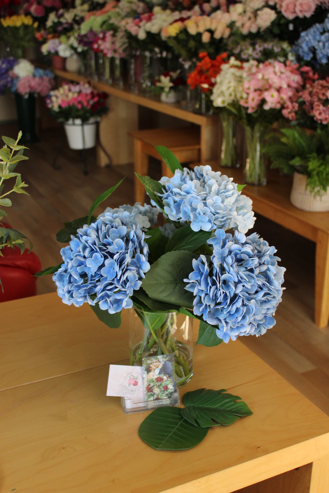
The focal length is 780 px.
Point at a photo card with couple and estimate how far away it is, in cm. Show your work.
Location: (160, 379)
Opposite edges: (156, 356), (166, 405)
Span in the image = sqrt((166 - 156)^2 + (405 - 356)^2) = 50 px
True span ≈ 9.0 cm
Depth = focal length * true span / span in the image = 780 * 9.0 / 50 = 140.4 cm
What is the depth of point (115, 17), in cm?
436.7
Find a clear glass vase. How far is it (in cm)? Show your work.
Location: (161, 340)
Opposite edges: (129, 316), (192, 361)
Span in the image = sqrt((192 - 129)^2 + (361 - 316)^2) = 77 px
True span ≈ 14.4 cm
Depth = focal length * true span / span in the image = 780 * 14.4 / 77 = 145.9 cm
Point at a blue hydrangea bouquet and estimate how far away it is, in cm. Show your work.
Location: (174, 260)
Opposite edges: (62, 252), (283, 270)
Span in the image = sqrt((283 - 62)^2 + (270 - 252)^2) = 222 px
True span ≈ 36.7 cm
Depth = focal length * true span / span in the image = 780 * 36.7 / 222 = 128.9 cm
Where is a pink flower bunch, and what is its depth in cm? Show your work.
Location: (75, 97)
Opposite edges: (47, 97), (106, 97)
Span in the image = 106 - 47 = 59 px
True span ≈ 34.9 cm
Depth = focal length * true span / span in the image = 780 * 34.9 / 59 = 461.4 cm
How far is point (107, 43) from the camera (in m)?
4.32
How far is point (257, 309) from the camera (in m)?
1.26
